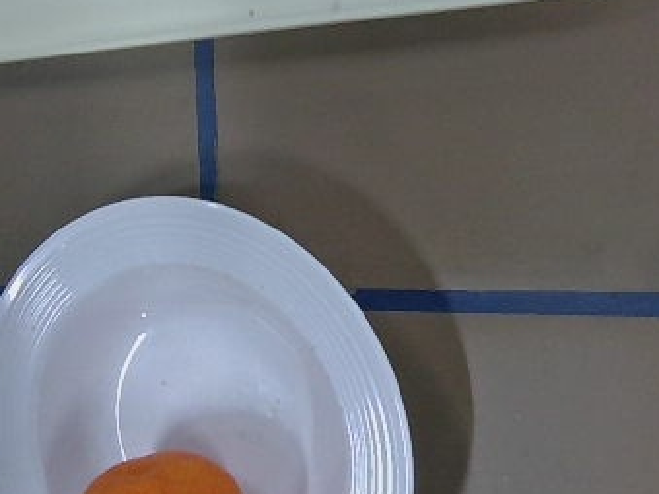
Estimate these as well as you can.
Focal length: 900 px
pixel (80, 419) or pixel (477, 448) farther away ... pixel (80, 419)
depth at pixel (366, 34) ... 38.7 centimetres
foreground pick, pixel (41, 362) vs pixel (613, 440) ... pixel (613, 440)
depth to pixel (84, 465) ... 44.5 centimetres
